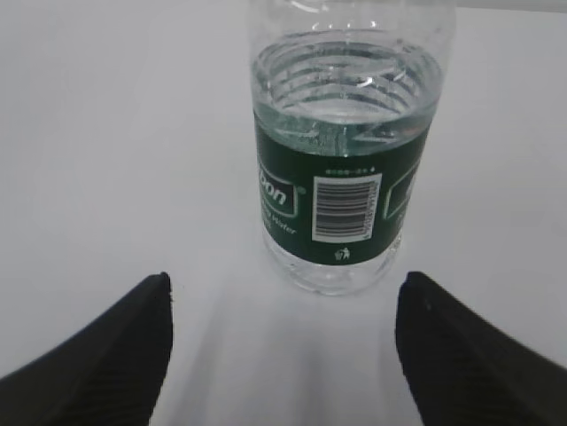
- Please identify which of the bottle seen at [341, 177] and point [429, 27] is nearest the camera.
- The bottle seen at [341, 177]
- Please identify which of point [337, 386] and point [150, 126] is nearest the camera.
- Point [337, 386]
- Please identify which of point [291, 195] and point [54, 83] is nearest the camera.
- Point [291, 195]
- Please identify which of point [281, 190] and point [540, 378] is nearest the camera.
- Point [540, 378]
